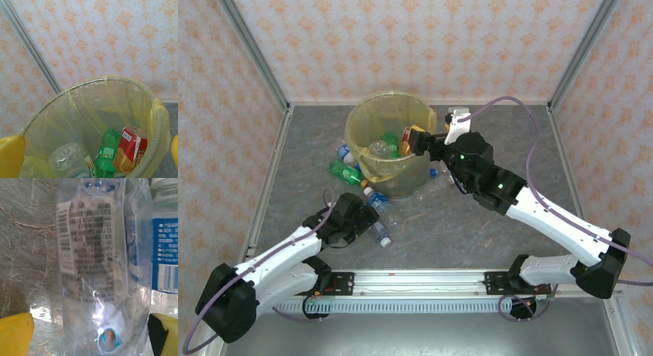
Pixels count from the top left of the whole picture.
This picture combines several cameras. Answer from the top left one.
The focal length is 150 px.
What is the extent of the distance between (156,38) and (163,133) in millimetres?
401

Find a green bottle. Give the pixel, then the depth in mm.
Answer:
(106, 152), 362 mm

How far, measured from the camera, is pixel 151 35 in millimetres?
485

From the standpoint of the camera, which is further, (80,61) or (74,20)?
(80,61)

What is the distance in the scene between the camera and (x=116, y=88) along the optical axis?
33.2 centimetres

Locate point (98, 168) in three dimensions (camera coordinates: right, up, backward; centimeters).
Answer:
(2.4, -19.7, -35.6)

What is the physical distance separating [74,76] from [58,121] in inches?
18.24

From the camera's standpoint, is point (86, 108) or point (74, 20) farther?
point (74, 20)

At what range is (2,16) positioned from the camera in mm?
665

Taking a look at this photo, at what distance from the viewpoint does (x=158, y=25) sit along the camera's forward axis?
45.4 centimetres

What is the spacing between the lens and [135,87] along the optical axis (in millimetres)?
279

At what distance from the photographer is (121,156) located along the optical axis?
305mm

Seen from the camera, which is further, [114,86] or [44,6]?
[44,6]

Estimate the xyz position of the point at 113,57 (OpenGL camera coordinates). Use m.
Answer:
(0.104, 0.135, -0.609)

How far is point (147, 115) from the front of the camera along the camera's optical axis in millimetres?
269

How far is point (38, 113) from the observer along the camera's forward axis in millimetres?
331

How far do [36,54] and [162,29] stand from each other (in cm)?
60.9

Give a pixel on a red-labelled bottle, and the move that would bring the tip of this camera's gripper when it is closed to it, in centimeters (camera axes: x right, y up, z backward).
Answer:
(130,148), offset (7.9, -8.8, -20.0)

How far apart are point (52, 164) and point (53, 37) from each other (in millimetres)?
577
